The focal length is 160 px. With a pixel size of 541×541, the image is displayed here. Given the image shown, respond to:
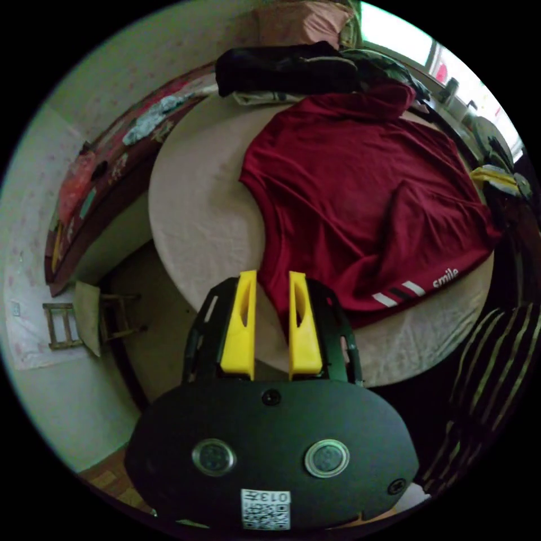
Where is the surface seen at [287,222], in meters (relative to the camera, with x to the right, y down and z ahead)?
(0.022, -0.081, 0.240)

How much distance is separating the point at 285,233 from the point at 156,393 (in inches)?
80.47

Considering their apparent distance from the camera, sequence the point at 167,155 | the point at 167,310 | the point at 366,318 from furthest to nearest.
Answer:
1. the point at 167,310
2. the point at 167,155
3. the point at 366,318

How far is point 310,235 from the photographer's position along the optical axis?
0.233 m

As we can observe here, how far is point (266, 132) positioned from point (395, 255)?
0.342 metres

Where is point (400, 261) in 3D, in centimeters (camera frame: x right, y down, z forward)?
(19.8, -2.0, 20.1)

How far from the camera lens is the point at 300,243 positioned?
9.25 inches

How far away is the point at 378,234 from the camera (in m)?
0.225

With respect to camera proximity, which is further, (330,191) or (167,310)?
(167,310)

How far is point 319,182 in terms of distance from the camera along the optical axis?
242 millimetres

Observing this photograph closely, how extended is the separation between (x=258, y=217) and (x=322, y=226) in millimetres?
104

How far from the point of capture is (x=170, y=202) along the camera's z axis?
0.275 metres

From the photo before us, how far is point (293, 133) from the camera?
255 mm

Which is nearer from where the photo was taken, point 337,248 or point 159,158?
point 337,248

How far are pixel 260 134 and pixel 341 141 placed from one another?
6.93 inches

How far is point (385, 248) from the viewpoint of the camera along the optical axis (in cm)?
20.7

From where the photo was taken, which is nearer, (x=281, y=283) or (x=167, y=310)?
(x=281, y=283)

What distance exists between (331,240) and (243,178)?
0.181 meters

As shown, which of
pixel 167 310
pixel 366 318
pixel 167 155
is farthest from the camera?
pixel 167 310

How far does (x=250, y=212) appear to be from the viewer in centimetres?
25.3

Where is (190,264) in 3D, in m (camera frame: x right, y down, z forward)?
(-0.145, -0.017, 0.253)

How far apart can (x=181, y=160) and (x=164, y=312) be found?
132.0cm

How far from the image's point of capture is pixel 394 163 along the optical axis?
0.236m
